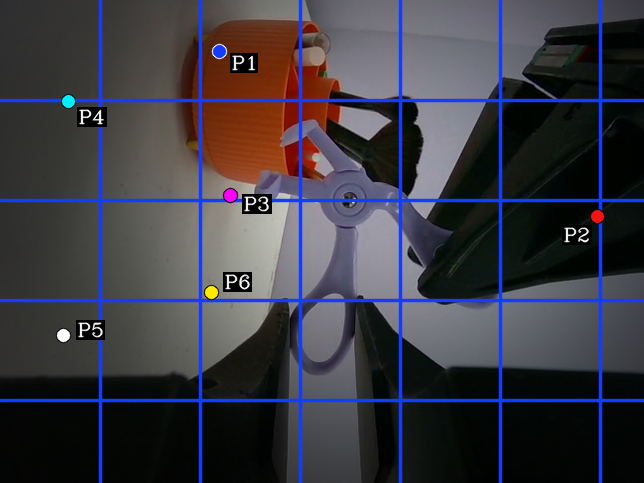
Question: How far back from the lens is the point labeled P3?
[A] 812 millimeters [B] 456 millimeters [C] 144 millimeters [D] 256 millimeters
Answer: B

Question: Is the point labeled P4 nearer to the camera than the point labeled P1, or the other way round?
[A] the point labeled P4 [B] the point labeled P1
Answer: A

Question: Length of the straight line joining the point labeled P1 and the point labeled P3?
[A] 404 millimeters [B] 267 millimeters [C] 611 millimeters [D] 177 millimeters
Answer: D

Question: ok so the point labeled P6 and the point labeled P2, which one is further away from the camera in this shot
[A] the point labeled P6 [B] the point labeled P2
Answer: A

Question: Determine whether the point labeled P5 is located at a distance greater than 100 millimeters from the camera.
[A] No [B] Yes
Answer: B

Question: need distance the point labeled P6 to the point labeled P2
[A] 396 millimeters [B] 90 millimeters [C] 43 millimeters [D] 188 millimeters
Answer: A

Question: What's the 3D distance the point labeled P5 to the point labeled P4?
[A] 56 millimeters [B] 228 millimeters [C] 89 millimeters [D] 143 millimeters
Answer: D

